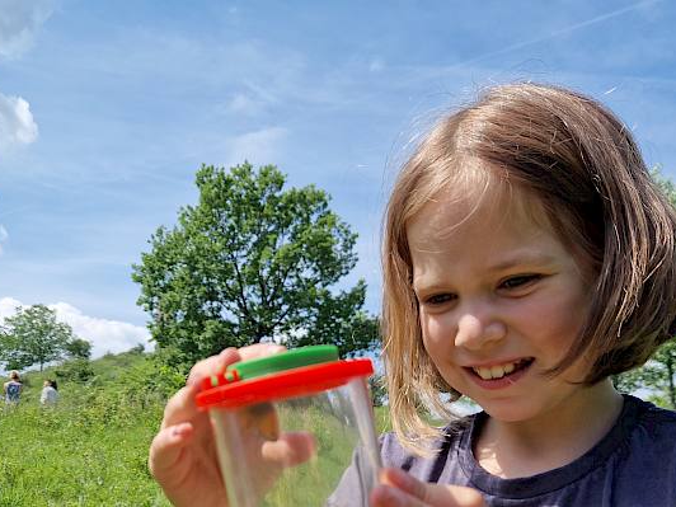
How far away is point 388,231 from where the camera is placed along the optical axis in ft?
5.52

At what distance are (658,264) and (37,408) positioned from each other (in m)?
11.7

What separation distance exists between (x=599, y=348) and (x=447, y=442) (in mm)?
444

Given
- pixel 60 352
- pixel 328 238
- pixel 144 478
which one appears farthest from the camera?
pixel 60 352

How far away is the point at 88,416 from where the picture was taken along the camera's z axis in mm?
10984

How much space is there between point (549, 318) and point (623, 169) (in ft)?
1.30

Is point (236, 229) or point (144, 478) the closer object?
point (144, 478)

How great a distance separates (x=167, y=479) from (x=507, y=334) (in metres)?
0.64

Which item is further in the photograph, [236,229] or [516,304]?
[236,229]

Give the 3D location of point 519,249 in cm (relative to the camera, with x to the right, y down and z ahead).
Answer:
(32, -1, 139)

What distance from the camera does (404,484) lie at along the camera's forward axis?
102 cm

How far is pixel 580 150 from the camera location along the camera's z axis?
5.21 ft

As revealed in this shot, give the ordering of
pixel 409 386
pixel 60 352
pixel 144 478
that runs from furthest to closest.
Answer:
pixel 60 352 → pixel 144 478 → pixel 409 386

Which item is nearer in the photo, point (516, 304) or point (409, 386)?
point (516, 304)

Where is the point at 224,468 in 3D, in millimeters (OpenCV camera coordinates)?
(-157, 296, 1071)

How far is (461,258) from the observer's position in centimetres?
140

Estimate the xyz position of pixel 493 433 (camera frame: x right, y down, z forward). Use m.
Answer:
(0.33, 0.39, 1.70)

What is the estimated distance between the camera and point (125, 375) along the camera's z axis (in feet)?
95.0

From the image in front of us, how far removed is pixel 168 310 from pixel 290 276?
14.1 feet

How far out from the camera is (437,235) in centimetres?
146

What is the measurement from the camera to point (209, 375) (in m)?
1.13

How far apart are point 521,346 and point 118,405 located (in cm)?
1165

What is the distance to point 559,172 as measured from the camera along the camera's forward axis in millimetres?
1537
